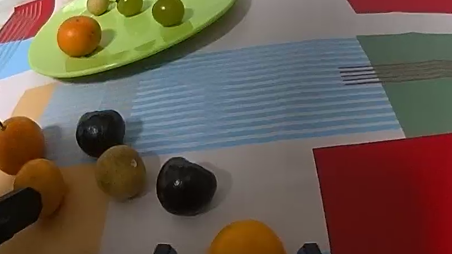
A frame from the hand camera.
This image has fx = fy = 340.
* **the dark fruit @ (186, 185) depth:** 6.0 inches
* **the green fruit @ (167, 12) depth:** 10.6 inches
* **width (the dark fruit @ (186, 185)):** 1.1 inches
